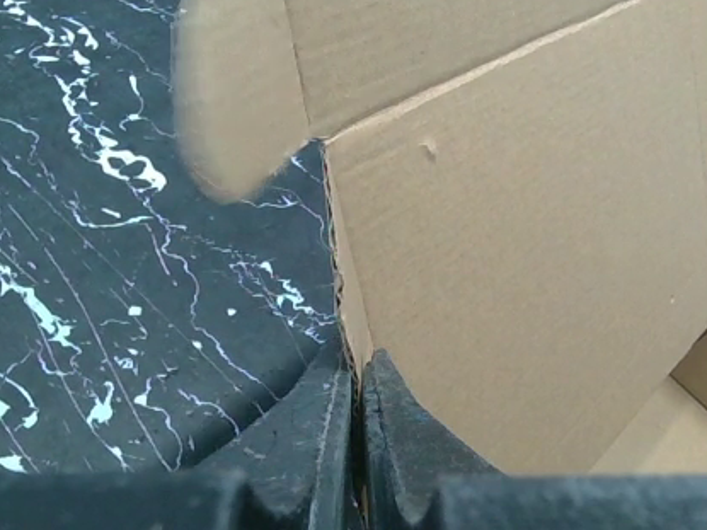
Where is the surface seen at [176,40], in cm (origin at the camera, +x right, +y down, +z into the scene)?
(-12.4, -15.7, 47.2)

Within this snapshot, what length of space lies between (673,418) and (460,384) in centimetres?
25.6

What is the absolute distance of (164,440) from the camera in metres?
0.306

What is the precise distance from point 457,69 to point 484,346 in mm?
87

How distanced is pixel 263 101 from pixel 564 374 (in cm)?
17.4

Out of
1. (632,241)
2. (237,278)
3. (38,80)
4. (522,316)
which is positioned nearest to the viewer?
(522,316)

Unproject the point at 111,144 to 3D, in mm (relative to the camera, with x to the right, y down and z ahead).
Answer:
(-144, -72, 401)

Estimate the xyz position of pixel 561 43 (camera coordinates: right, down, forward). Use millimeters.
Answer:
(73, -78, 234)

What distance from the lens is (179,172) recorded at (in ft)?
1.317

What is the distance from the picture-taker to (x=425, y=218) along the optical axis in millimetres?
190

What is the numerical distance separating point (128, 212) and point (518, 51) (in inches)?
9.54

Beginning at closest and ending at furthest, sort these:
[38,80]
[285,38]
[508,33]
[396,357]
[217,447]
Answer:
[285,38]
[396,357]
[508,33]
[217,447]
[38,80]

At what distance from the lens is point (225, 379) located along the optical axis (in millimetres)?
332

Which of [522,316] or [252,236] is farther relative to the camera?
[252,236]

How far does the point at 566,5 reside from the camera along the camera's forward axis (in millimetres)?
234

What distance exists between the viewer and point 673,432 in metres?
0.393

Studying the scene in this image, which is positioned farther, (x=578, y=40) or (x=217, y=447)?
(x=217, y=447)

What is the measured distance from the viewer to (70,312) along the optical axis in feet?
1.085

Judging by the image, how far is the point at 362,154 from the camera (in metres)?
0.170

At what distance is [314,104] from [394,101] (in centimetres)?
3.1

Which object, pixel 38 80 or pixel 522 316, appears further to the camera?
pixel 38 80

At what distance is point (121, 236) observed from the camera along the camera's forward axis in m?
0.365

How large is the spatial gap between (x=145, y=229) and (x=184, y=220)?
2.3cm
